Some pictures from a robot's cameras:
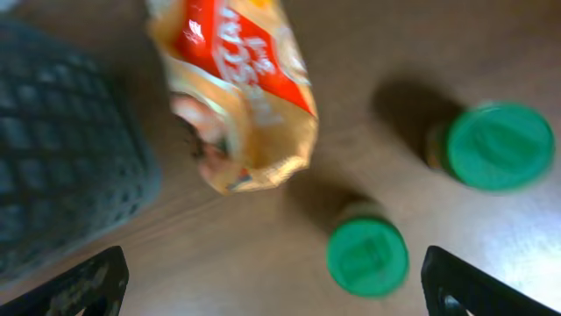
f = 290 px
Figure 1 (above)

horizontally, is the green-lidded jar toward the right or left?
Right
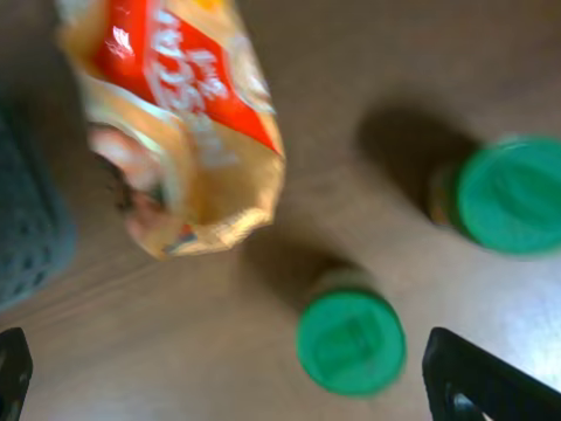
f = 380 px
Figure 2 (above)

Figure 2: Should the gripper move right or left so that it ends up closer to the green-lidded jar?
Right
